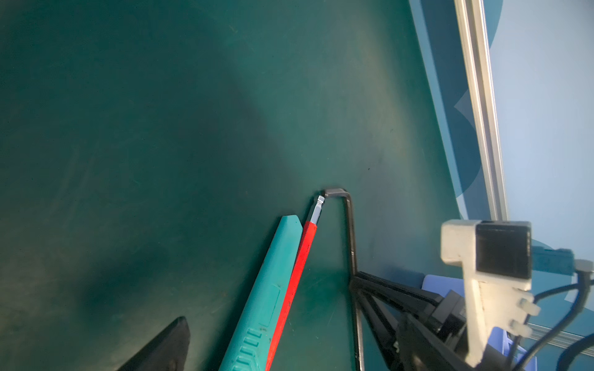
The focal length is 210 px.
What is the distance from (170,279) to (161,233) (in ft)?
0.09

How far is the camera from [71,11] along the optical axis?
0.319 feet

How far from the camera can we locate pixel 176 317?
121 mm

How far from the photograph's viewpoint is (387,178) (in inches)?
11.55

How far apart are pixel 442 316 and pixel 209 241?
0.19m

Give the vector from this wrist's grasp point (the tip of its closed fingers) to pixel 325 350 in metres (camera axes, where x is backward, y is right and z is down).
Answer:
(-0.108, 0.032, 0.086)

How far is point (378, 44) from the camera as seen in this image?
0.937 feet

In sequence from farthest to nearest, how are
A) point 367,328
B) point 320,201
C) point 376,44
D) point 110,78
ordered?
1. point 376,44
2. point 367,328
3. point 320,201
4. point 110,78

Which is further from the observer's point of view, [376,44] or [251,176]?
[376,44]

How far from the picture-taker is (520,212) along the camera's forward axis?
484mm

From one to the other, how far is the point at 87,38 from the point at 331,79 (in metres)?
0.19

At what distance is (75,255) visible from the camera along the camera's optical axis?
96mm

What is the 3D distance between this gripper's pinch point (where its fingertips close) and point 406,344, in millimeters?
47

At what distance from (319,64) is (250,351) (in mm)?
235

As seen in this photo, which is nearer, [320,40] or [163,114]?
[163,114]

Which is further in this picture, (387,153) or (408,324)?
(387,153)

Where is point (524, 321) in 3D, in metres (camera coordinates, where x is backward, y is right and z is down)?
(-0.132, 0.149, 0.072)

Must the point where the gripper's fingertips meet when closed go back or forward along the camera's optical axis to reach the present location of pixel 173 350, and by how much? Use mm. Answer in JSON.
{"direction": "back", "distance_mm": 20}

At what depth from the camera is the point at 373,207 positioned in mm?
265

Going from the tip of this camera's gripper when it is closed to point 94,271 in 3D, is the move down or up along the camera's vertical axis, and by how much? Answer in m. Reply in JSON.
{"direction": "up", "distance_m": 0.019}

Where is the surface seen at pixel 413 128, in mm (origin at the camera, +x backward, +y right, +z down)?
(-358, 208, -117)

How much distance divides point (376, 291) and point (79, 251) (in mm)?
213

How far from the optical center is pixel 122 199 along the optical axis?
4.23 inches

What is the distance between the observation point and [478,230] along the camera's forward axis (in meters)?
0.12

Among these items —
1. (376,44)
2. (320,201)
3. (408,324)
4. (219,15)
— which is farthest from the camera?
(376,44)

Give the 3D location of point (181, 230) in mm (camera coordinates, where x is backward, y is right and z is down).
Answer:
(-125, -67, 17)

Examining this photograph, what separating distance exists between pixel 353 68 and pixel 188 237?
0.24 m
